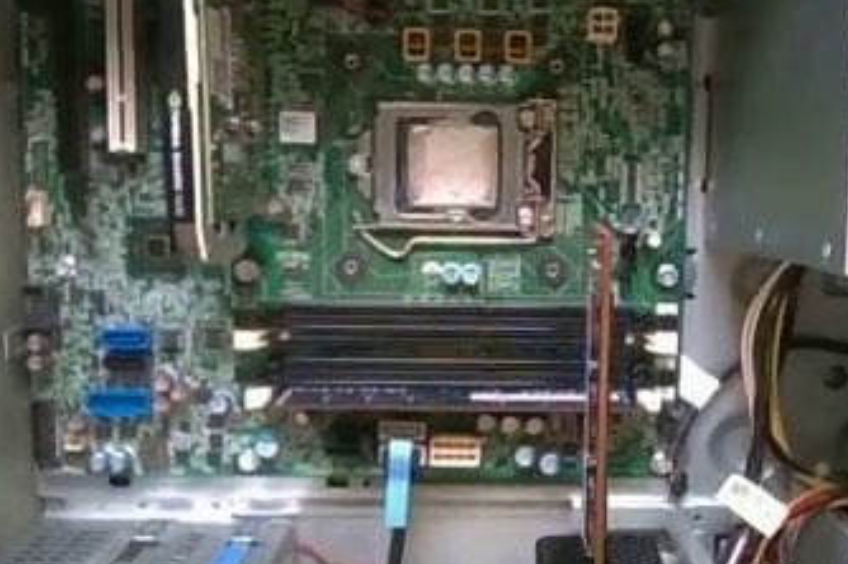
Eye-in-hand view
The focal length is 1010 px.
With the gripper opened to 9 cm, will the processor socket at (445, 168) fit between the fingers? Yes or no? Yes.
